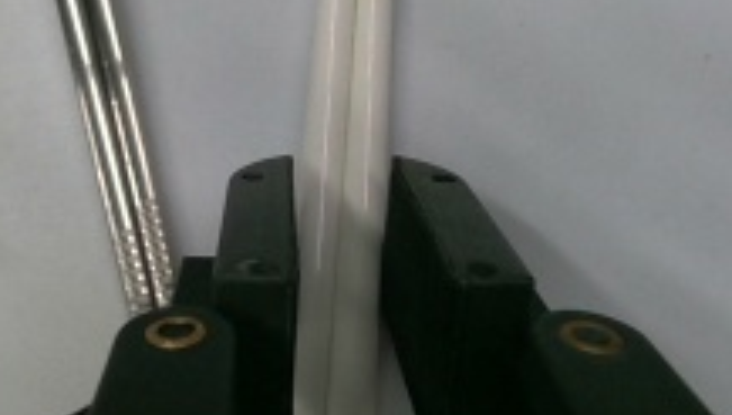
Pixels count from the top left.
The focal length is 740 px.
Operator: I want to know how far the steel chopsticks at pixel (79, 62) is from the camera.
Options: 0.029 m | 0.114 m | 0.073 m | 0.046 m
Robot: 0.114 m
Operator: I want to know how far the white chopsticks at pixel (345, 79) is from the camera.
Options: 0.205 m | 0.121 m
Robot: 0.121 m
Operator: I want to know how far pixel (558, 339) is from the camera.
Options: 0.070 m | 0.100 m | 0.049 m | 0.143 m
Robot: 0.070 m
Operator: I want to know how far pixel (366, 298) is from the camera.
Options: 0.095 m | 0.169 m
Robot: 0.095 m
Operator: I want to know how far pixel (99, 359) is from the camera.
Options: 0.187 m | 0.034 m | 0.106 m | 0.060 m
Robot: 0.106 m
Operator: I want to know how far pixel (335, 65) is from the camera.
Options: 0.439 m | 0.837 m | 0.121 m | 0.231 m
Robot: 0.121 m
